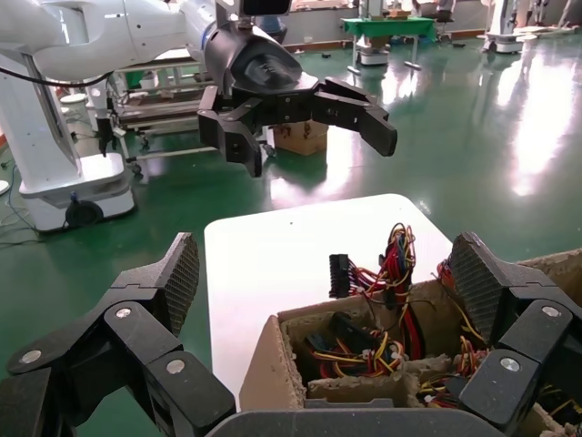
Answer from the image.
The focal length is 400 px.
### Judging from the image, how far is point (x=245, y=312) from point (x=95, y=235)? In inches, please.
approx 70.1 in

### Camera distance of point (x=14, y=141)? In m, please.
Point (x=14, y=141) sits about 1.886 m away.

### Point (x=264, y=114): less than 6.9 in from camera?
No

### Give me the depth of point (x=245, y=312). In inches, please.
About 29.9 in from the camera.

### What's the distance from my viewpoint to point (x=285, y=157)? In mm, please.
Close to 3110 mm.

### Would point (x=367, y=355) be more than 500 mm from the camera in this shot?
No

